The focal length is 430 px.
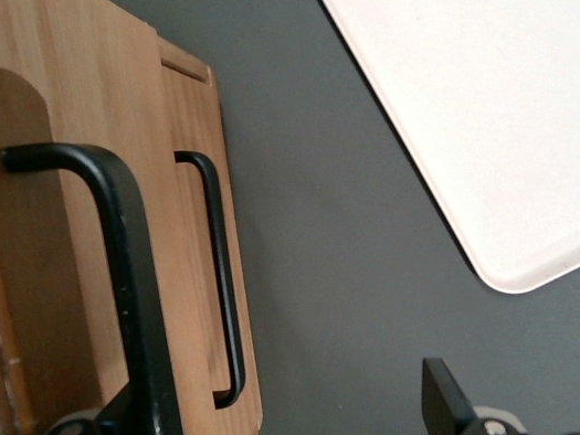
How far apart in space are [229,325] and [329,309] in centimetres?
14.9

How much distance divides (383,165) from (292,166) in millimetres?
81

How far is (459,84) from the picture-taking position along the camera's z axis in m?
0.342

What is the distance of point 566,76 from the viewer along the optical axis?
32.6 cm

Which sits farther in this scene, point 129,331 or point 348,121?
point 348,121

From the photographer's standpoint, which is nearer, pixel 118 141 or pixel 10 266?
pixel 10 266

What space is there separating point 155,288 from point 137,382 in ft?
0.086

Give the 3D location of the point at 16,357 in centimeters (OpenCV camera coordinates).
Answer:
(-7.6, 3.9, 12.2)

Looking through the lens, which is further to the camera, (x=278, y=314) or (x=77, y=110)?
(x=278, y=314)

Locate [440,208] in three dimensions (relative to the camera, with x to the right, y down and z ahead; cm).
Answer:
(13.0, -0.8, 36.0)

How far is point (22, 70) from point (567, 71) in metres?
0.364

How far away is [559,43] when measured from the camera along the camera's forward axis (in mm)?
323

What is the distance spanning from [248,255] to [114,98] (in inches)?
8.66

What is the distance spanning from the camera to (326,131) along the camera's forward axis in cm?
36.9

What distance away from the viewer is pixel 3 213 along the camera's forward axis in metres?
0.128

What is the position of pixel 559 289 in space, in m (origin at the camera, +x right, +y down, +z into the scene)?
(0.234, 0.063, 0.351)

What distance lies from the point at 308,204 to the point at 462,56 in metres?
0.178

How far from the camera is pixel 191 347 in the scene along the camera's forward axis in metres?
0.244

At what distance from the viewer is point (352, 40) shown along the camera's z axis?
13.86 inches

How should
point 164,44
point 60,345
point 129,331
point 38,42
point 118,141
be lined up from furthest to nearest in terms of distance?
1. point 164,44
2. point 118,141
3. point 38,42
4. point 60,345
5. point 129,331

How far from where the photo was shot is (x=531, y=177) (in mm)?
342

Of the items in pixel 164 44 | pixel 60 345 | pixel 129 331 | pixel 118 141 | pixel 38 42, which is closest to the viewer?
pixel 129 331

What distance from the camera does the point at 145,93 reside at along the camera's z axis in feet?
0.777
